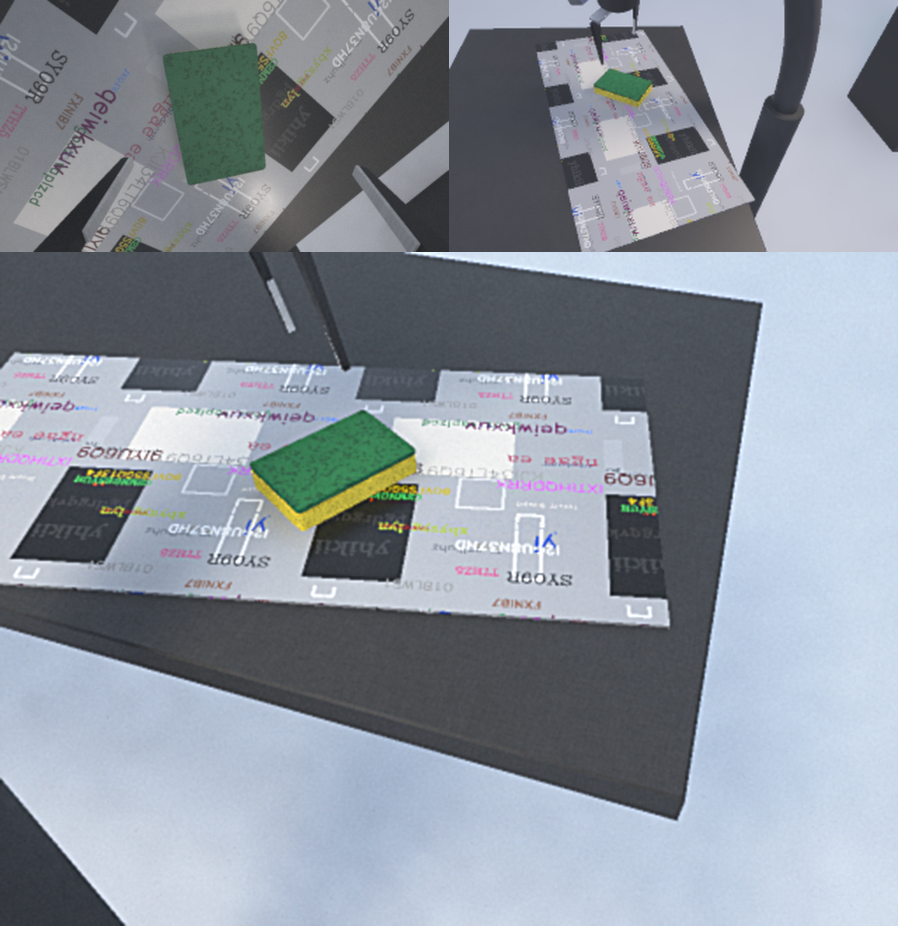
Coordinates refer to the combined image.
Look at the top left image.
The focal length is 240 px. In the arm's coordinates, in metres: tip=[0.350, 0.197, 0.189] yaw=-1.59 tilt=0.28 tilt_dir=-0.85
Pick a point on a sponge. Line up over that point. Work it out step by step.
Sponge: pixel (217, 110)
Going straight down, the gripper lands at: (213, 116)
Error right in the picture: about 0.003 m
Error up in the picture: about 0.005 m
Picture right, in the arm's axes = (cos(yaw), sin(yaw)) = (cos(-1.59), sin(-1.59)) = (-0.019, -1.000)
Picture up, in the arm's axes = (-sin(yaw), cos(yaw)) = (1.000, -0.019)
Move = error right * picture right + error up * picture up = 0.003 * (-0.019, -1.000) + 0.005 * (1.000, -0.019) = (0.005, -0.003) m
Goal = tip + move = (0.350, 0.197) + (0.005, -0.003) = (0.355, 0.194) m
Length of the move = sqrt(0.005^2 + (-0.003)^2) = 0.006 m
Lined up before moving (within 0.02 m)? 0.006 < 0.02, so yes
